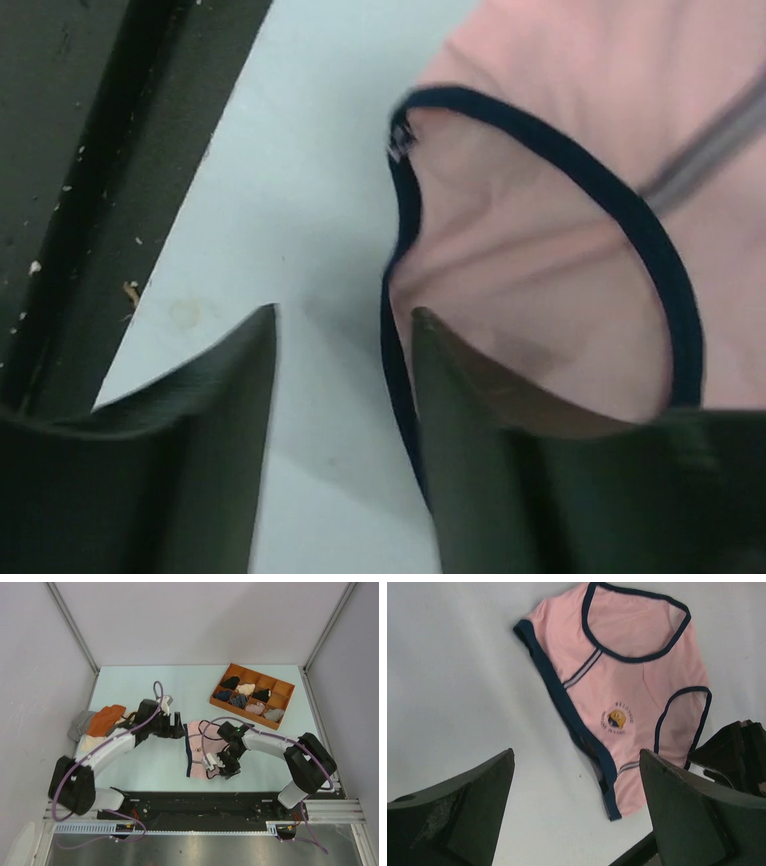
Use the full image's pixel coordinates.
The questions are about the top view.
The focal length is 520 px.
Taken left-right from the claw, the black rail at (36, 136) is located 9.6cm left.
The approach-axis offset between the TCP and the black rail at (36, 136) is 5.1cm.
